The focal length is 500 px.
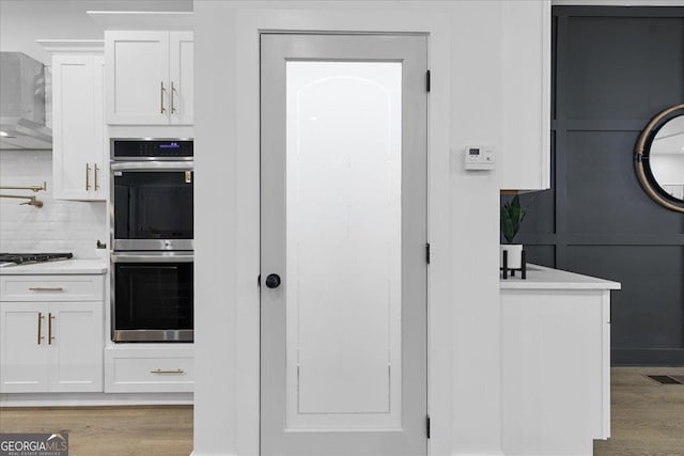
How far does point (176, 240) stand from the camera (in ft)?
10.9

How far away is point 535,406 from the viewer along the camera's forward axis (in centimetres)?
238

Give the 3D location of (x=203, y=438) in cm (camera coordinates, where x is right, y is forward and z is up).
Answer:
(-65, 234, -99)

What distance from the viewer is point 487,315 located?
2385 mm

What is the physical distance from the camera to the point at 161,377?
10.9 ft

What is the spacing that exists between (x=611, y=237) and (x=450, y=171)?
7.87 ft

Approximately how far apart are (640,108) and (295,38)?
10.5ft

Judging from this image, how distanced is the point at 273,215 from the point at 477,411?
1.35m

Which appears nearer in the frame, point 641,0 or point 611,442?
point 611,442

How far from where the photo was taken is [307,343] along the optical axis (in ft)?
7.86

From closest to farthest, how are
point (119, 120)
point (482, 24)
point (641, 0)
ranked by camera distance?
point (482, 24)
point (119, 120)
point (641, 0)

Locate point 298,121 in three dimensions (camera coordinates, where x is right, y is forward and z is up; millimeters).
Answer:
(-205, 2355, 505)

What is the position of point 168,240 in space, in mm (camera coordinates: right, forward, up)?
(-1151, 3303, -85)

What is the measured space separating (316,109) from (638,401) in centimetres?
290

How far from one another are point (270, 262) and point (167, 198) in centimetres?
130

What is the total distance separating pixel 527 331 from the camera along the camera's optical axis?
2.39 m

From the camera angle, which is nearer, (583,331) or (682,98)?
(583,331)

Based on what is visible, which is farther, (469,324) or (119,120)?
(119,120)

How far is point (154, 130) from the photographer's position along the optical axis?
3316 mm

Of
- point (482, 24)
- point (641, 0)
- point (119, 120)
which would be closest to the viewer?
point (482, 24)

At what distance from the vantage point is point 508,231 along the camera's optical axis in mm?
2744

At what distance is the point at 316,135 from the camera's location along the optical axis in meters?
2.37

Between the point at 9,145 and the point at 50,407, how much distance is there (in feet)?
6.69
